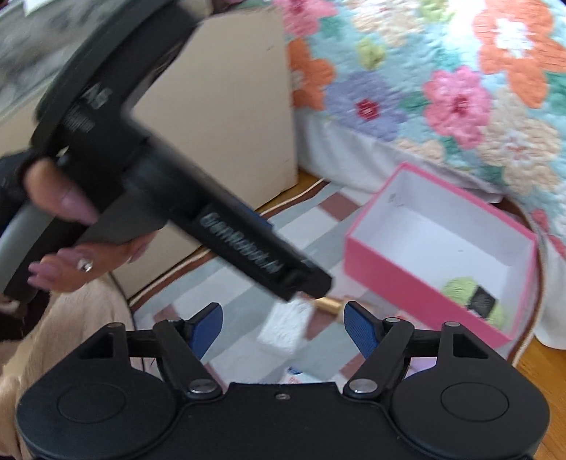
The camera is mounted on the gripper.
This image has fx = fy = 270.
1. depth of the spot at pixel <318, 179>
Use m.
Somewhere near 0.628 meters.
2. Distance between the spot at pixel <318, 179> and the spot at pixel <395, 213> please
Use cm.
roughly 19.8 centimeters
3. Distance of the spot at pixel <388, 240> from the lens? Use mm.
Its depth is about 485 millimeters.
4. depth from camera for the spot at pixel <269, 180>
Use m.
0.556 meters or so.
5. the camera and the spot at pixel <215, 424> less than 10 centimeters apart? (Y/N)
Y
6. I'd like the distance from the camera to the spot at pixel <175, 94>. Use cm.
About 32.7 centimeters.
